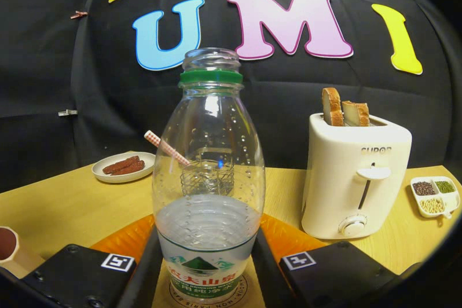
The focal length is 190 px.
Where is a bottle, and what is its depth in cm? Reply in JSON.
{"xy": [206, 182], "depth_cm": 8.5}
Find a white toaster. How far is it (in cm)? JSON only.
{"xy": [358, 154], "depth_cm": 13.1}
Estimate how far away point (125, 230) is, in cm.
10.2
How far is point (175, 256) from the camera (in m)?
0.088
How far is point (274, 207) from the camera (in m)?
0.275
